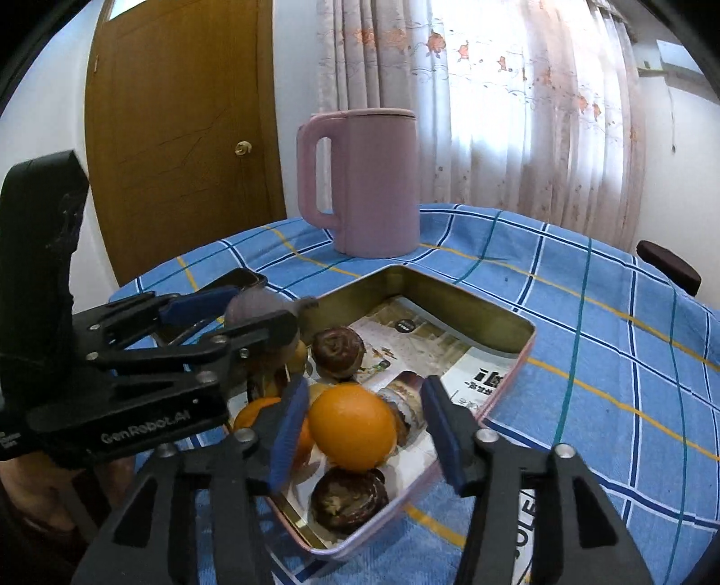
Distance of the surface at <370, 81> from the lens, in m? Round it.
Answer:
about 0.71 metres
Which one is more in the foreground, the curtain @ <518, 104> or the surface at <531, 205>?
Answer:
the curtain @ <518, 104>
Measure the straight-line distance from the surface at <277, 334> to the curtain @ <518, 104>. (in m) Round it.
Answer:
about 1.39 metres
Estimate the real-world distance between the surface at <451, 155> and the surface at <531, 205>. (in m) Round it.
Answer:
about 0.53 metres
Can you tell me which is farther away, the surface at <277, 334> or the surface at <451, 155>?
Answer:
the surface at <451, 155>
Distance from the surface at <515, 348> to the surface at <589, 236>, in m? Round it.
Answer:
about 1.84 metres
